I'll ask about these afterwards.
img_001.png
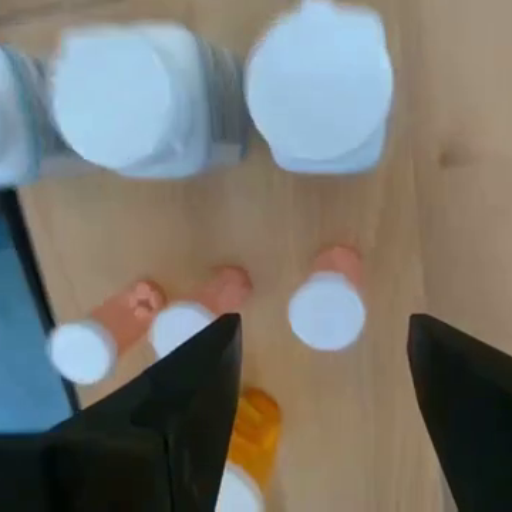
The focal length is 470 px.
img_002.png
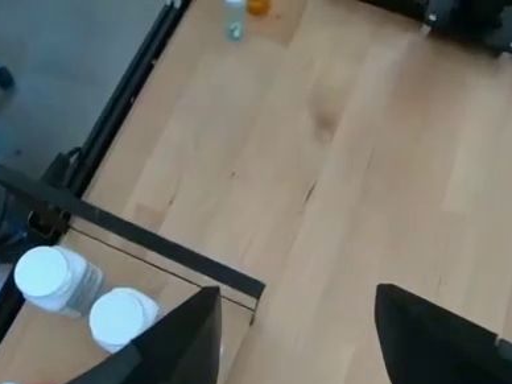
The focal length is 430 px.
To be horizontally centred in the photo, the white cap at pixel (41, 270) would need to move right.
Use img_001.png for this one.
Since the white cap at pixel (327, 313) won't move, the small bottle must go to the right in the image to meet it.
